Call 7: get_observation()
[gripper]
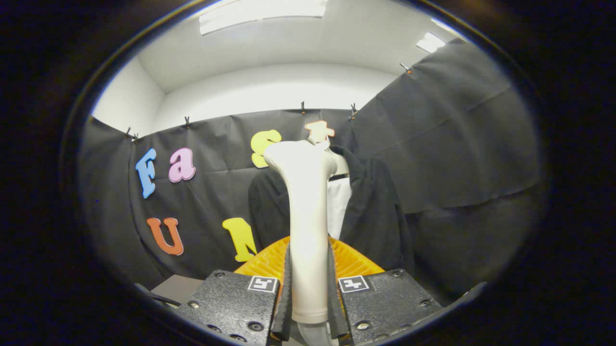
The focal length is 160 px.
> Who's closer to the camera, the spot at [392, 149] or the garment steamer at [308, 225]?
The garment steamer at [308, 225].
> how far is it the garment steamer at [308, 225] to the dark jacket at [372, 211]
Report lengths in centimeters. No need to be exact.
30 cm.
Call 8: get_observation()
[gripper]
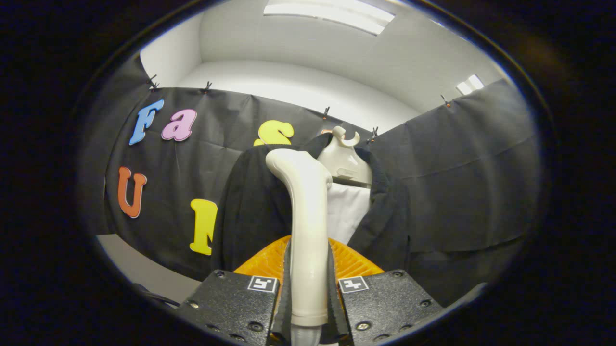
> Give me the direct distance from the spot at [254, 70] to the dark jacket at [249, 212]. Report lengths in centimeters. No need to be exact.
162 cm.
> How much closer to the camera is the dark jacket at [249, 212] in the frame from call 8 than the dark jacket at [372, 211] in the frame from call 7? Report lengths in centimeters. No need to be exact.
16 cm.
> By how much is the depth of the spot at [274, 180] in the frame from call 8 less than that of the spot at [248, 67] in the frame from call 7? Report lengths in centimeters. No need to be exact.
100 cm.
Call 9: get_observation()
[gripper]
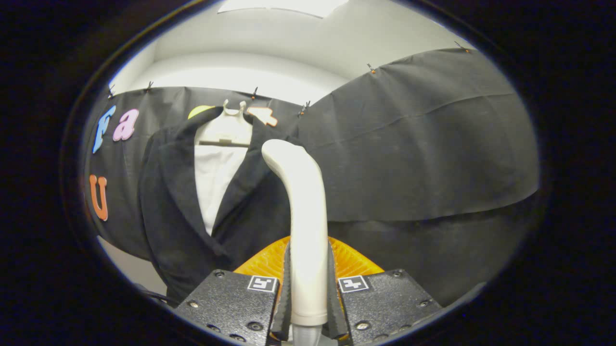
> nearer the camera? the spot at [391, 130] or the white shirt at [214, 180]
The white shirt at [214, 180].
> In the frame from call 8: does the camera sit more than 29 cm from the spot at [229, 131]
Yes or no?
Yes.
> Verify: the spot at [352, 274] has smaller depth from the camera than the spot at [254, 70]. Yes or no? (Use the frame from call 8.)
Yes.
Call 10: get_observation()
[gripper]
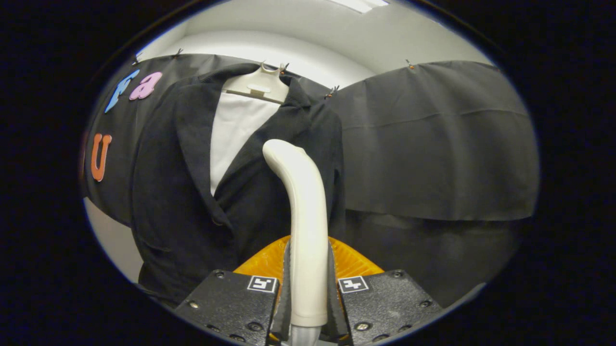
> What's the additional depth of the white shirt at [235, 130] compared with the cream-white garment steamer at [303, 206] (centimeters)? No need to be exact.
9 cm.
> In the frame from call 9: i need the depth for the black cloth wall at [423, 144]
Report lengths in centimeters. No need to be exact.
37 cm.
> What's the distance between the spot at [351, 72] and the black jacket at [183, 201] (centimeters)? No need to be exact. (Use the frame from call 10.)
201 cm.
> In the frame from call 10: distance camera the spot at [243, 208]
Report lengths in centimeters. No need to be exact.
19 cm.
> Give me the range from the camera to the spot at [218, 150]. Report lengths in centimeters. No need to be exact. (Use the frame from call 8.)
63 cm.
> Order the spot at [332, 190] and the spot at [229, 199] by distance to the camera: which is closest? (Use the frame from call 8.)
The spot at [229, 199].
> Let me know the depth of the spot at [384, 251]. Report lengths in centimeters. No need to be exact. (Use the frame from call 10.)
44 cm.
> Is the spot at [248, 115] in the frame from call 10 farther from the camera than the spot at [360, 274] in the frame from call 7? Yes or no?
Yes.
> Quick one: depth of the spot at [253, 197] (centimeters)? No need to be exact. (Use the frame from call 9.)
27 cm.
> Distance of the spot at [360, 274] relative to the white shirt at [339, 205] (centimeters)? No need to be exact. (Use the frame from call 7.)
30 cm.
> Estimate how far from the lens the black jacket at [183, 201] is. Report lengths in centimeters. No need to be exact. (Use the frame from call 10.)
15 cm.
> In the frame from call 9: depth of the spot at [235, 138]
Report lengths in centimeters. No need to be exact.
31 cm.
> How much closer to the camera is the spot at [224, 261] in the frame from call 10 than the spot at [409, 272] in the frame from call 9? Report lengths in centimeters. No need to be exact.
19 cm.
